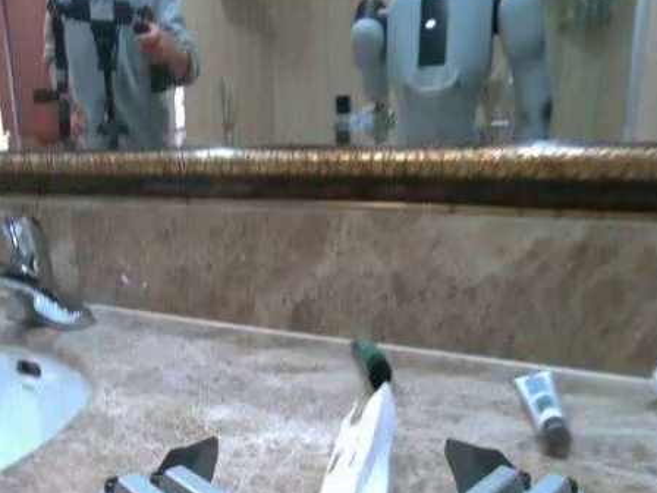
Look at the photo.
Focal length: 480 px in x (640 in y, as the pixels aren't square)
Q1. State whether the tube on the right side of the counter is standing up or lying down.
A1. Lying down

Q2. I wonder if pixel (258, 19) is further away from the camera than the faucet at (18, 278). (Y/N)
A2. Y.

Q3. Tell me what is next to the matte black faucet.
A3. The faucet is not matte black but shiny silver, and it is next to a white sink basin.

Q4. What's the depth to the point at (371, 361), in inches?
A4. Around 19.3 inches.

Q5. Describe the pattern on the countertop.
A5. It has a mottled, stone-like pattern in beige and brownish tones.

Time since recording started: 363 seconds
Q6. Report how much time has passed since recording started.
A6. 363 seconds

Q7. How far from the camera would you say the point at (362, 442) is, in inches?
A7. Around 13.0 inches.

